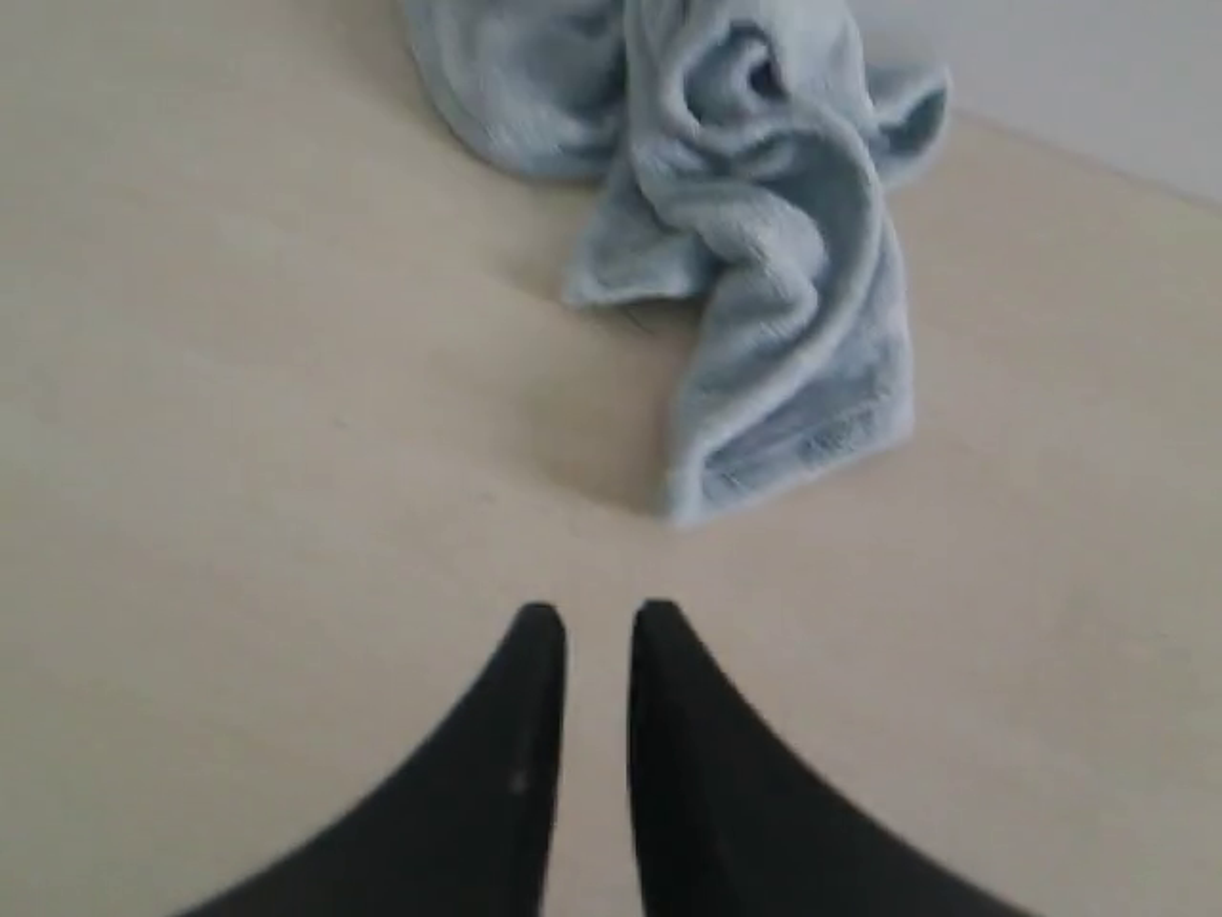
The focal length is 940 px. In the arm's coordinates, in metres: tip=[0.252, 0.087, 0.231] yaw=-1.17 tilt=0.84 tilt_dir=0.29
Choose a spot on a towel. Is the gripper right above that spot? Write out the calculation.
Towel: at (736, 125)
Going straight down, the gripper lands at: (508, 817)
Gap right in the picture ≈ 0.086 m
Gap up in the picture ≈ 0.289 m
Picture right, in the arm's axes = (cos(yaw), sin(yaw)) = (cos(-1.17), sin(-1.17)) = (0.390, -0.921)
Picture up, in the arm's axes = (-sin(yaw), cos(yaw)) = (0.921, 0.390)
Move = gap right × picture right + gap up × picture up = 0.086 × (0.390, -0.921) + 0.289 × (0.921, 0.390) = (0.300, 0.034) m
Goal = tip + move = (0.252, 0.087) + (0.300, 0.034) = (0.552, 0.121) m
Distance to move = √(0.300² + 0.034²) = 0.302 m
Lined up (within 0.02 m)? 0.302 ≥ 0.02, so no
